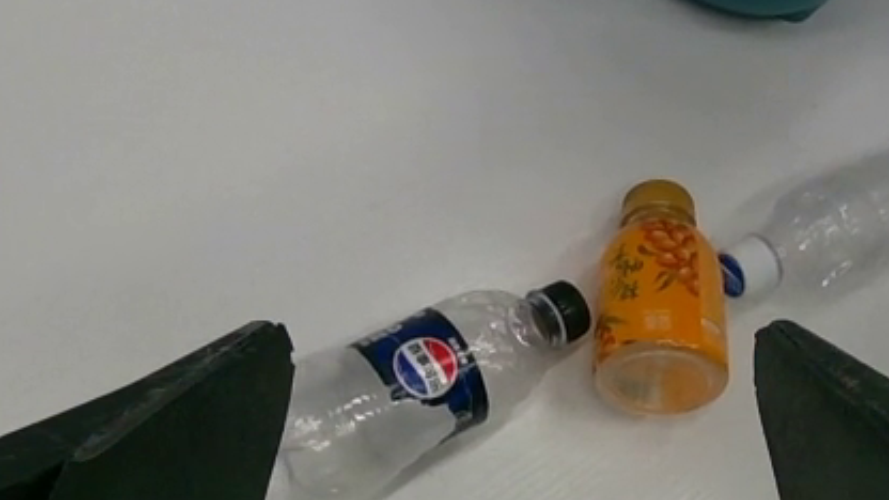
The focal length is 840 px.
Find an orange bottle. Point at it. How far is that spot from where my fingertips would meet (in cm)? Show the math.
Where the fingertips would meet: at (522, 330), depth: about 14.9 cm
Orange bottle: at (661, 317), depth: about 37.5 cm
Ahead = object depth - fingertip depth = 37.5 - 14.9 = 22.6 cm
Right of the fingertips: about 5.3 cm
Down from the fingertips: about 1.9 cm
Total distance = sqrt(ahead^2 + right^2 + down^2) = sqrt(22.6^2 + 5.3^2 + 1.9^2) = 23.3 cm
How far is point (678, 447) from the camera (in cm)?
42.5
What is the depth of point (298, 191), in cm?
41.5
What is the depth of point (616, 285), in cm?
40.0
